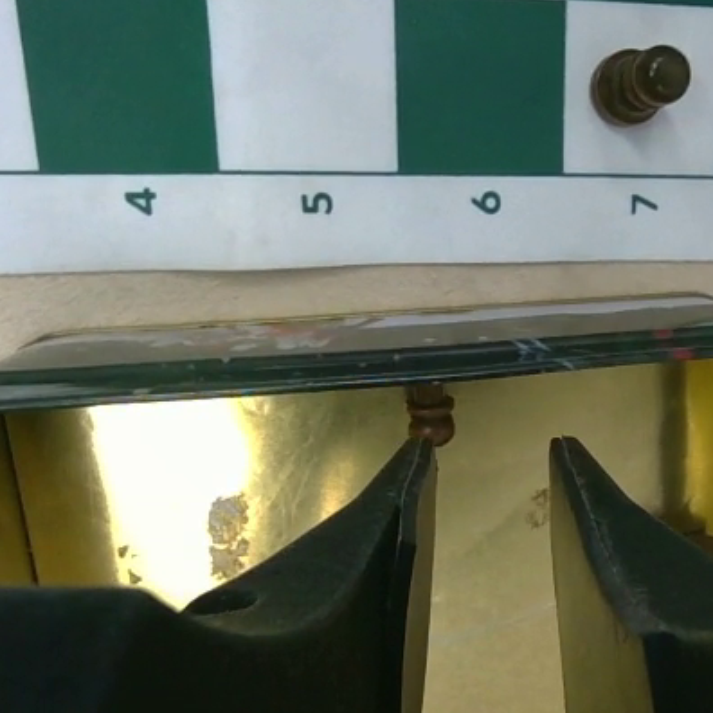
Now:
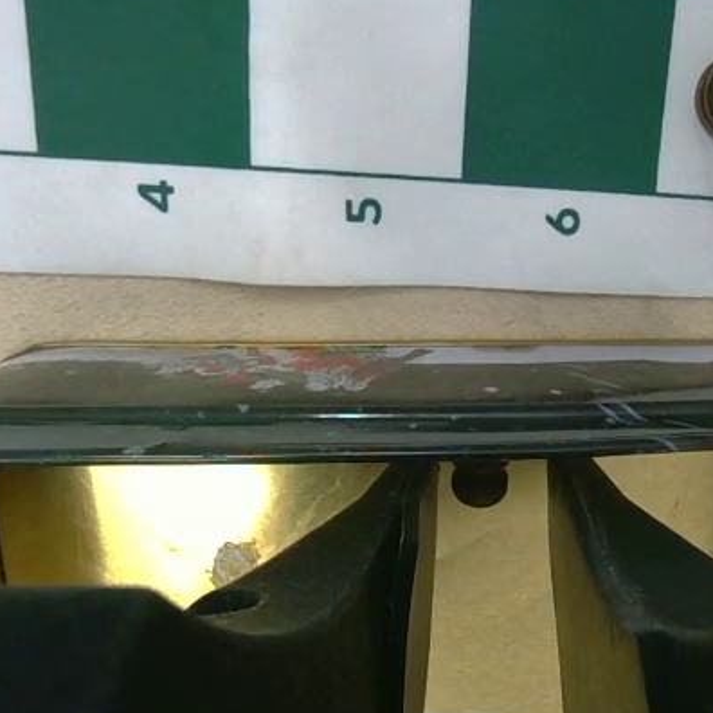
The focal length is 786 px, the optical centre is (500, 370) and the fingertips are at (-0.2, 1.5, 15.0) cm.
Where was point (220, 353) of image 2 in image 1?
[204, 331]
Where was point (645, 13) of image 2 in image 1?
[541, 24]
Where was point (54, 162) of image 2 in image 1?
[54, 178]
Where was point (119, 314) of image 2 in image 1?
[115, 304]
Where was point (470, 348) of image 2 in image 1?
[416, 315]
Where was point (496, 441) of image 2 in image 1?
[430, 372]
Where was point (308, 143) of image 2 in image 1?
[267, 149]
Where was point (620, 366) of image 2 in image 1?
[541, 319]
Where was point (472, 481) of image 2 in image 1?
[425, 421]
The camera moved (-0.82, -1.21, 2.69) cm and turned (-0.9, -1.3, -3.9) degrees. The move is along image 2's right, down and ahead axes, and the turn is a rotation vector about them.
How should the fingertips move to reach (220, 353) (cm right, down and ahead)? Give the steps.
Match in image 1: (204, 331)
Lens distortion: small
Corrected for the turn = (204, 331) rotated by (0.9, 1.3, 3.9) degrees = (228, 300)
Shift in y = 300 - 353 = -53 px
Pixels from centre = 300 - 370 = -70 px
Depth = (focal length * move down - pixels from centre * move ahead) / shift = (786 * (-1.21) - (-70) * 2.69) / (-53) = (-951.06 - (-188.3)) / (-53) = -762.76 / (-53) = 14.4 cm
Right of the camera = (x - centre x) * depth / focal length = (220 - 500) * 14.4 / 786 = -5.1 cm
Down from the camera = (y - centre y) * depth / focal length = (353 - 370) * 14.4 / 786 = -0.3 cm
Offset = (right, down, depth) - fingertips = (-5.1, -0.3, 14.4) - (-0.2, 1.5, 15.0) = (-4.9, -1.8, -0.6) cm
Between the fingers? maybe
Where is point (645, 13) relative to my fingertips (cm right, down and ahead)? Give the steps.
Match in image 1: (541, 24)
Lens distortion: small
Corrected for the turn = (541, 24) rotated by (0.9, 1.3, 3.9) degrees = (583, 13)
Shift in x = 583 - 645 = -62 px
Pixels from centre = 583 - 500 = 83 px
Depth = (focal length * move right - pixels from centre * move ahead) / shift = (786 * (-0.82) - 83 * 2.69) / (-62) = (-644.52 - 223.27) / (-62) = -867.79 / (-62) = 14.0 cm
Right of the camera = (x - centre x) * depth / focal length = (645 - 500) * 14.0 / 786 = 2.6 cm
Down from the camera = (y - centre y) * depth / focal length = (13 - 370) * 14.0 / 786 = -6.4 cm
Offset = (right, down, depth) - fingertips = (2.6, -6.4, 14.0) - (-0.2, 1.5, 15.0) = (2.8, -7.9, -1.0) cm
Between the fingers? no
